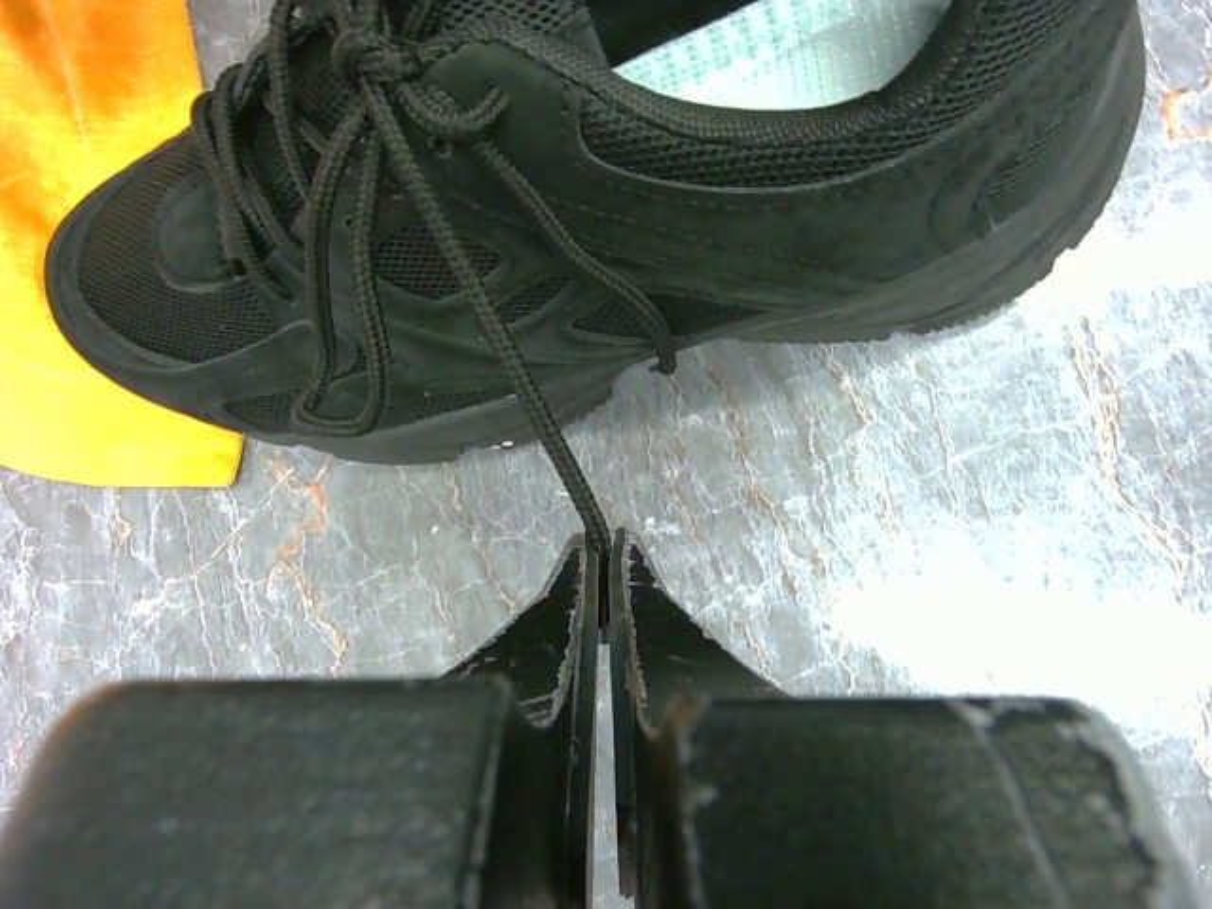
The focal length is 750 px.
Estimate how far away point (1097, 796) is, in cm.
3.1
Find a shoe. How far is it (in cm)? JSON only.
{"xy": [427, 218], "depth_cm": 13.2}
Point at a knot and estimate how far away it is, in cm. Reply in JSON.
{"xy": [364, 55], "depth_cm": 12.4}
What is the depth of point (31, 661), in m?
0.279
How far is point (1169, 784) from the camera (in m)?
0.182
